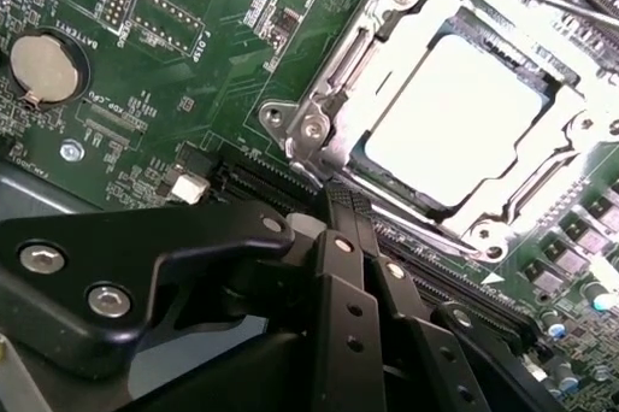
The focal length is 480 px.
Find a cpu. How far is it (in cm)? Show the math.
Location: (455, 119)
Edges: (413, 187), (501, 65)
Apparent span = √((501 − 413)² + (187 − 65)²) = 150 px
True span ≈ 4.3 cm
Distance = focal length × true span ÷ apparent span = 480 × 4.3 ÷ 150 = 13.8 cm
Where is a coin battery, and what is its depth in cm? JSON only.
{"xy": [43, 66], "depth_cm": 14.2}
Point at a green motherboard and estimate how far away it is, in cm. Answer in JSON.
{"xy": [161, 29], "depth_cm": 14.1}
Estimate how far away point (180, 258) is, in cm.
8.9
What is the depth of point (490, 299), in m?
0.186
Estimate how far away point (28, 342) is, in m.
0.069
